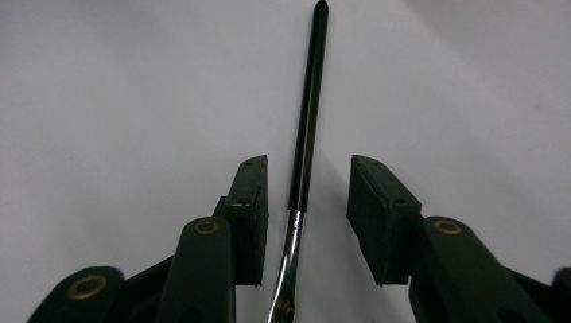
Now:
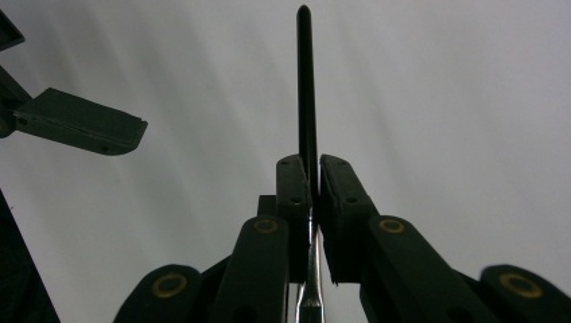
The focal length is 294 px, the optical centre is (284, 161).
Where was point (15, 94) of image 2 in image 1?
moved
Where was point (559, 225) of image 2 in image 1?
out of view
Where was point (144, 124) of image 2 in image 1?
moved
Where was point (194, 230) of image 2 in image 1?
out of view
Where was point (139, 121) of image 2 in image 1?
moved
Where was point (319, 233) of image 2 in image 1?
on the gripper
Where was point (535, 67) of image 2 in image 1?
out of view
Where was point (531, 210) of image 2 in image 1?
out of view
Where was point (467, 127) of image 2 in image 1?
out of view
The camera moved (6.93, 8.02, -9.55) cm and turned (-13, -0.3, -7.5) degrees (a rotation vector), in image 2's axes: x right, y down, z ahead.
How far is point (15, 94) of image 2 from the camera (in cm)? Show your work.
Match in image 1: it moved, so can't triangulate
Depth ≈ 11.5 cm
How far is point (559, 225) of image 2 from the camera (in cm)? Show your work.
Match in image 1: out of view, so can't triangulate
Depth ≈ 21.9 cm
